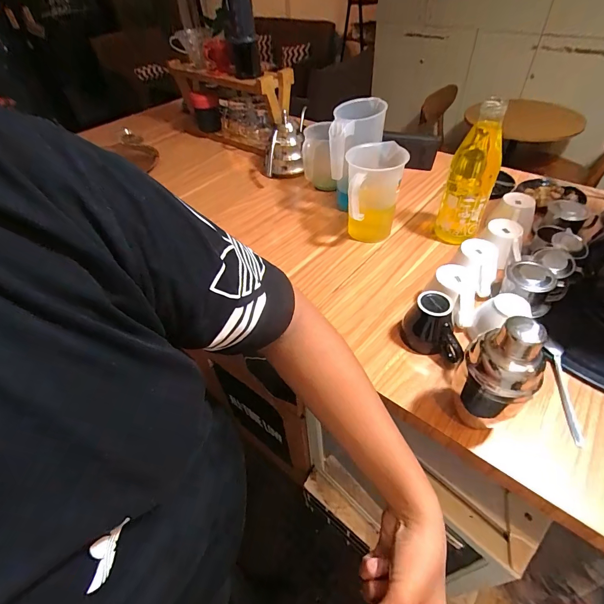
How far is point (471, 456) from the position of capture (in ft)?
1.442

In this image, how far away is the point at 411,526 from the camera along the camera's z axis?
338mm

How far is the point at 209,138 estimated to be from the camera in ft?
4.013

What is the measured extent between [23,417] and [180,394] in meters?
0.114

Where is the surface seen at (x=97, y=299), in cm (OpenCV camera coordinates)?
(-11.9, -0.1, 20.2)

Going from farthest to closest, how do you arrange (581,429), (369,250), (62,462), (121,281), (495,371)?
(369,250)
(581,429)
(495,371)
(121,281)
(62,462)

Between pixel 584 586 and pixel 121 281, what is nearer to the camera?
pixel 121 281

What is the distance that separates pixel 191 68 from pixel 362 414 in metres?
1.225

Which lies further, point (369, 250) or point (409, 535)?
point (369, 250)

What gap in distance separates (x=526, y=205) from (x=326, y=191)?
44.5 centimetres

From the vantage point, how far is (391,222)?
0.753m

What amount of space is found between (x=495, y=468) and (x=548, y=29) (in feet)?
7.243

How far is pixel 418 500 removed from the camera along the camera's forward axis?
0.339m

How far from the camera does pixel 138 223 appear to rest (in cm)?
22.3

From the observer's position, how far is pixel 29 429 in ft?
0.539

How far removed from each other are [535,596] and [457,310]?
90.9cm

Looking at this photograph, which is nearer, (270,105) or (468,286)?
(468,286)

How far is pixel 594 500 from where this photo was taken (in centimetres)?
39.4

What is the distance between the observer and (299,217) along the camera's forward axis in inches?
33.15

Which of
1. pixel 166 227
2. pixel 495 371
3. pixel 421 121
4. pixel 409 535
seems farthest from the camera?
pixel 421 121

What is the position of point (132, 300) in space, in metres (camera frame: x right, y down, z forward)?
(-0.107, -0.001, 0.219)

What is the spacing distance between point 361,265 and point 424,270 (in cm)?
12.2

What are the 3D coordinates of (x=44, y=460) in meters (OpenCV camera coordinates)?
(-0.124, 0.077, 0.168)
